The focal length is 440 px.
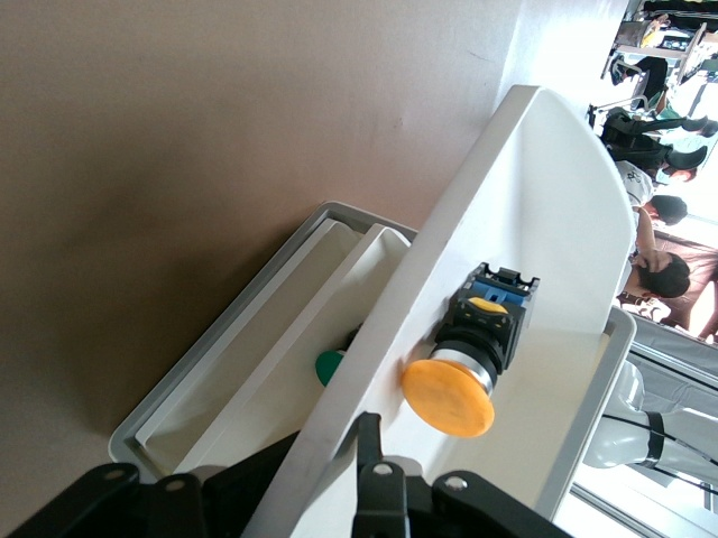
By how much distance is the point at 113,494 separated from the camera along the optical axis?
108 millimetres

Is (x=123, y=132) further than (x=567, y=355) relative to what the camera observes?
No

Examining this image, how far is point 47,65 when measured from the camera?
0.701 feet

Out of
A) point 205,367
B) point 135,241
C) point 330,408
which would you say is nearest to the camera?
point 330,408

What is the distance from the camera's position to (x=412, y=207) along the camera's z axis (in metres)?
0.612

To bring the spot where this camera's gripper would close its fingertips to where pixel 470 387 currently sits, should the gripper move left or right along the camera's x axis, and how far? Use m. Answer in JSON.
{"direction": "right", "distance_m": 0.054}

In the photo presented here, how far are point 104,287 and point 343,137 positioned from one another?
251 millimetres

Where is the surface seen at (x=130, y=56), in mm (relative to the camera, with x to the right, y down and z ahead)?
(-130, -122, 242)

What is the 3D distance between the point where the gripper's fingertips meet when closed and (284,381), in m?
0.181

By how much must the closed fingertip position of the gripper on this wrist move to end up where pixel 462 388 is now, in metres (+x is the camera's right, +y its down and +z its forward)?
(0.051, -0.016, 0.010)

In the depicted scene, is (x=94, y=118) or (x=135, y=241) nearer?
(x=94, y=118)

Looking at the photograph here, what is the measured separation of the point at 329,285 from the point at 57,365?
0.631 ft

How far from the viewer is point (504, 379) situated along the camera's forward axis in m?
0.345

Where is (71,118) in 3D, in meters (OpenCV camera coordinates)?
(-0.156, -0.084, 0.231)

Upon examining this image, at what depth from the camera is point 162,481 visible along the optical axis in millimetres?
112

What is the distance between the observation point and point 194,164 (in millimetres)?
303

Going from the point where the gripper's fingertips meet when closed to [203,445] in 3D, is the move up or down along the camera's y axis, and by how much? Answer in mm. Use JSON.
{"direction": "down", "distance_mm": 55}

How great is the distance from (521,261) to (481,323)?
0.119m

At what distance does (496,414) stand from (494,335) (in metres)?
0.159

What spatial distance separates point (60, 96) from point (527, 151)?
0.824 feet

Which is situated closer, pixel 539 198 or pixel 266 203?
pixel 539 198

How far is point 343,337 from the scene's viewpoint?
384 millimetres

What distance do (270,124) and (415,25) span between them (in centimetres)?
21.6

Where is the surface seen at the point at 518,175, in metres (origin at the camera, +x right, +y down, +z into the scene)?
(0.091, -0.058, 0.253)

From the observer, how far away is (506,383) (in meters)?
0.343

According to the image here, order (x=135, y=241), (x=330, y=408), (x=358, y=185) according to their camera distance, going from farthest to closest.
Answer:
(x=358, y=185)
(x=135, y=241)
(x=330, y=408)

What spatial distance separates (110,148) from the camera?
253mm
